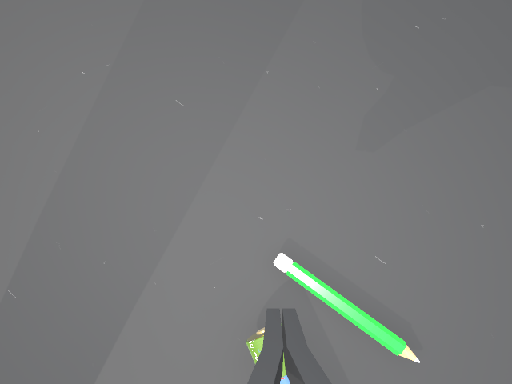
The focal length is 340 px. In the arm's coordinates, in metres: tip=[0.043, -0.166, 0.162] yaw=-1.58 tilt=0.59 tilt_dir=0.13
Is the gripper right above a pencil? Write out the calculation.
Pencil: at (344, 307)
Going straight down, the gripper lands at: (282, 298)
Gap right in the image: about 0.032 m
Gap up in the image: about -0.004 m
Image right, in the arm's axes = (cos(yaw), sin(yaw)) = (cos(-1.58), sin(-1.58)) = (-0.009, -1.000)
Image up, in the arm's axes = (-sin(yaw), cos(yaw)) = (1.000, -0.009)
Move = gap right * image right + gap up * image up = 0.032 * (-0.009, -1.000) + (-0.004) * (1.000, -0.009) = (-0.004, -0.032) m
New position = tip + move = (0.043, -0.166) + (-0.004, -0.032) = (0.039, -0.198) m
Length of the move = sqrt((-0.004)^2 + (-0.032)^2) = 0.032 m
Lined up (within 0.02 m)? 0.032 >= 0.02, so no
